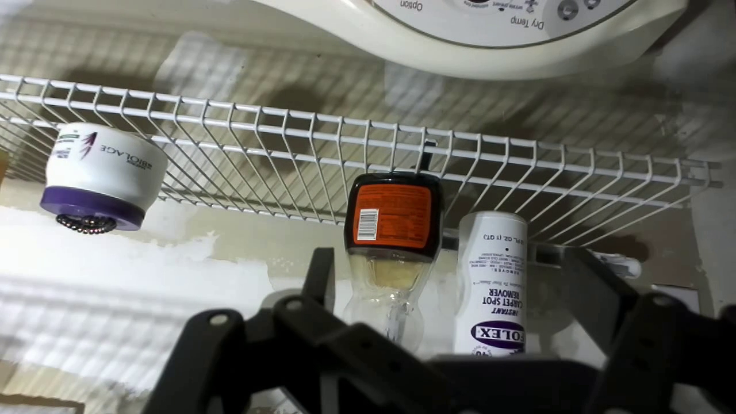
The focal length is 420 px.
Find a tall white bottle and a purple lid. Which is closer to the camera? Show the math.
Tall white bottle: at (491, 253), depth ≈ 46.8 cm
Purple lid: at (72, 202), depth ≈ 39.0 cm
Compare the depths: 39.0 < 46.8
Closer to the camera: purple lid
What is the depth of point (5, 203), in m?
0.696
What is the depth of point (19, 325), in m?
0.636
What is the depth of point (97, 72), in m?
0.781
